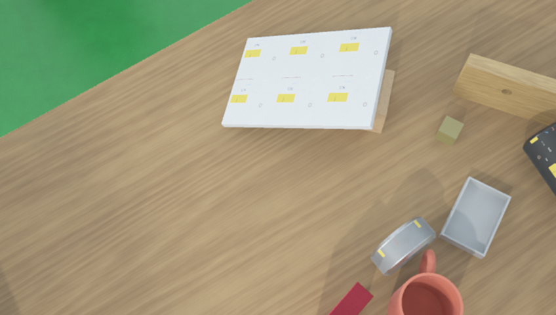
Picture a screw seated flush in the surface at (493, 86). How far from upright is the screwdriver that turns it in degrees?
90
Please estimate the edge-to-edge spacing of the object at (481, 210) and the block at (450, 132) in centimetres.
5
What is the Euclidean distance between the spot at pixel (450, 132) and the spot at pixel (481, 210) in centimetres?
12
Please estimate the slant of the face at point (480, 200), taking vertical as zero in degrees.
90
